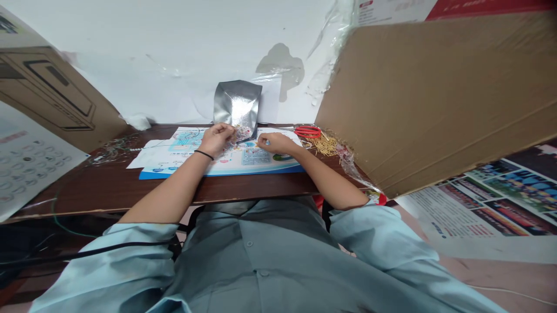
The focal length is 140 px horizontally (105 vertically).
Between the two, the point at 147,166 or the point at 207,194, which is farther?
the point at 147,166

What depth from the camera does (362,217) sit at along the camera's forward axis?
230mm

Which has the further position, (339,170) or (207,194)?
(339,170)

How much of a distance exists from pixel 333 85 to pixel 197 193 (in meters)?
0.555

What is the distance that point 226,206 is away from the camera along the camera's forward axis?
42.9 centimetres

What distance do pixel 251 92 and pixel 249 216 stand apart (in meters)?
0.499

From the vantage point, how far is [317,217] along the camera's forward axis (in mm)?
409

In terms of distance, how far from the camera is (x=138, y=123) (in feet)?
1.502

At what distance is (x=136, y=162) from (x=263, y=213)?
379 millimetres

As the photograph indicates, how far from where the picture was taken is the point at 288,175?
37.6cm

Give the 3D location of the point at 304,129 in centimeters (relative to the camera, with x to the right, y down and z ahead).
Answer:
(10.7, -14.2, 53.6)

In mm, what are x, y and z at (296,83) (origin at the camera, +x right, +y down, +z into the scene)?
(63, -318, 447)

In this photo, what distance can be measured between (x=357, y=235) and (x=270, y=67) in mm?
566

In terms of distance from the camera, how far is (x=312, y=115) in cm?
56.7

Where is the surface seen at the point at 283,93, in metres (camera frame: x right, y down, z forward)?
(0.022, -0.287, 0.469)

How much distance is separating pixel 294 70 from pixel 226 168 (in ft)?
1.412

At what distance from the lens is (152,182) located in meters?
0.330

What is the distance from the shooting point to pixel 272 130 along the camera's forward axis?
534mm

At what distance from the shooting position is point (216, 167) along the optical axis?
0.361 m

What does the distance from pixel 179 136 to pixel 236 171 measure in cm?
27.5
